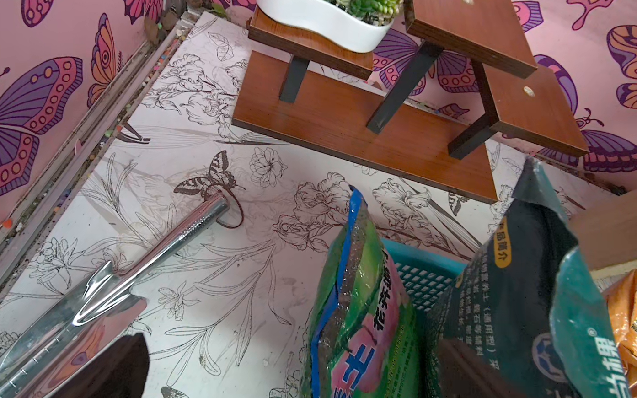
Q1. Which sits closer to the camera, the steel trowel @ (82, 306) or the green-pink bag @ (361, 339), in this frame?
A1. green-pink bag

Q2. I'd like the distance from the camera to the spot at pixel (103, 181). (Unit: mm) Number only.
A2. 346

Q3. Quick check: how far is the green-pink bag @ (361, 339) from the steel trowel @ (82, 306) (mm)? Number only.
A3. 266

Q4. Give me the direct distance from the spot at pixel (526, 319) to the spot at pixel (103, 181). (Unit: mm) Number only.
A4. 409

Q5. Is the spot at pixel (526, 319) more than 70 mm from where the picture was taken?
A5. Yep.

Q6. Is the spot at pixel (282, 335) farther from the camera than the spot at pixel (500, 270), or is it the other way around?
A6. spot at pixel (282, 335)

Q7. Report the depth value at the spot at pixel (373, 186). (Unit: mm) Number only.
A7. 490

